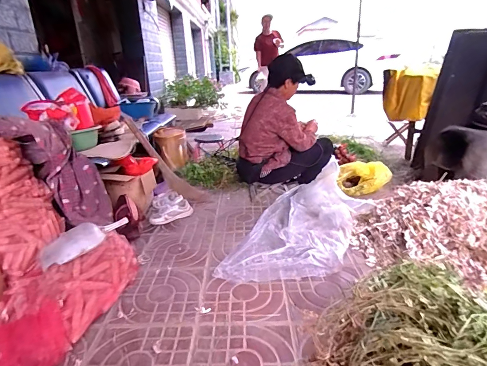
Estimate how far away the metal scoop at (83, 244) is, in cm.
118.7
